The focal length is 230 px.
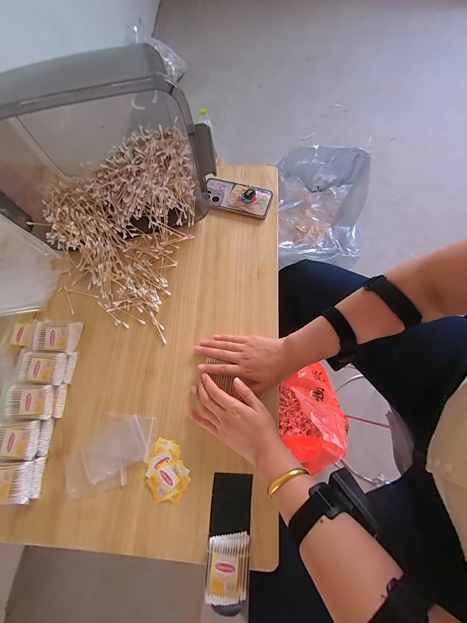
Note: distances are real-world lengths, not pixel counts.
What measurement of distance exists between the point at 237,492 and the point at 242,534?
55mm

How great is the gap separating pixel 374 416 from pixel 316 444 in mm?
308

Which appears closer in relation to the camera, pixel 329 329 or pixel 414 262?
pixel 414 262

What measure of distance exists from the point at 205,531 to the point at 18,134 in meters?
0.818

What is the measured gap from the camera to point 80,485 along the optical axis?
0.388 meters

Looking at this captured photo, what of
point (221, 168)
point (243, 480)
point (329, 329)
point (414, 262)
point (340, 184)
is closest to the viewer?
point (414, 262)

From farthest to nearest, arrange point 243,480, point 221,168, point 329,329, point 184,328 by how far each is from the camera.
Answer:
1. point 221,168
2. point 184,328
3. point 243,480
4. point 329,329

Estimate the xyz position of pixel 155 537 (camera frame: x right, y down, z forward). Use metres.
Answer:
(-0.123, 0.355, 0.367)

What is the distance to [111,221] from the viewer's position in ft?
1.678

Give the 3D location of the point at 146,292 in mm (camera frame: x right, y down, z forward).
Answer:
(-173, -38, 463)

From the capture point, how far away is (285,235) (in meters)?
1.010

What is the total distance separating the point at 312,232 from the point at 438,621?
1.044 meters

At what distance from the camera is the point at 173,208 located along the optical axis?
518 millimetres

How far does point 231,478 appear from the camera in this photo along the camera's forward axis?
384 millimetres

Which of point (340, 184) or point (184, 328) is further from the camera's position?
point (340, 184)

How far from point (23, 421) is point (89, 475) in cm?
14.5

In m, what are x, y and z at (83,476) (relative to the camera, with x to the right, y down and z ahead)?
(-0.251, 0.277, 0.391)

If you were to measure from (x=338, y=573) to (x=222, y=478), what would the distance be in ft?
0.659

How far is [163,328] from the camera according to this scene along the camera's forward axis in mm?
463

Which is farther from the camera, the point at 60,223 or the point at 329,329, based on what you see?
the point at 60,223

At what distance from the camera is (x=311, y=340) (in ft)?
1.165

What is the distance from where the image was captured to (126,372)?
0.443m

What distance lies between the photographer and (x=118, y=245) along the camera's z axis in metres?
0.516
